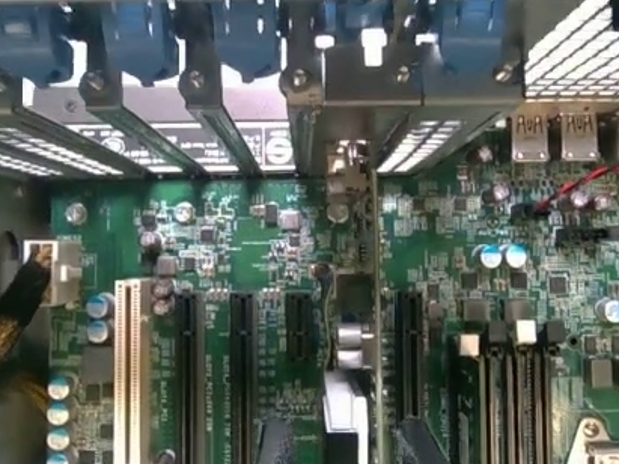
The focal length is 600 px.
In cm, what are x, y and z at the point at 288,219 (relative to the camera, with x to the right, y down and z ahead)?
(-0.8, -0.5, 22.6)

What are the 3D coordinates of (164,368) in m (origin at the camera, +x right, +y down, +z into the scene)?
(-0.055, 0.052, 0.226)

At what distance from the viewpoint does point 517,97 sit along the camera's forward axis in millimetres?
119

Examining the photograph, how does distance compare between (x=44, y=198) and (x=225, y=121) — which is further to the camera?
(x=44, y=198)

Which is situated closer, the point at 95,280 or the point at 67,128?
the point at 67,128

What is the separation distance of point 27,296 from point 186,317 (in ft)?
0.205

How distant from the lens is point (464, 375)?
0.695ft

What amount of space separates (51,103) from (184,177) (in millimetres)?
98

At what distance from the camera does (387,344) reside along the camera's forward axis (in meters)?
0.225

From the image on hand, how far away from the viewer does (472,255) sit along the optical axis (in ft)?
0.747

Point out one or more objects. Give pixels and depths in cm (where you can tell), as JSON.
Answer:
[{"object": "motherboard", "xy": [542, 283], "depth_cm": 22.7}, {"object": "gpu", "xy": [347, 427]}]

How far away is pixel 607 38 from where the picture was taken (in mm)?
140

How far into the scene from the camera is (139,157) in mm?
191

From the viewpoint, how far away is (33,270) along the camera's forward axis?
0.595 ft

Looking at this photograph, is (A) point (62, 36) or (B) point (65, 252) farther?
(B) point (65, 252)

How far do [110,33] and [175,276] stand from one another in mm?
134

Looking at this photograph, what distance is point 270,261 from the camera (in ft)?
0.747

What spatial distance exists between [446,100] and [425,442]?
7.1cm
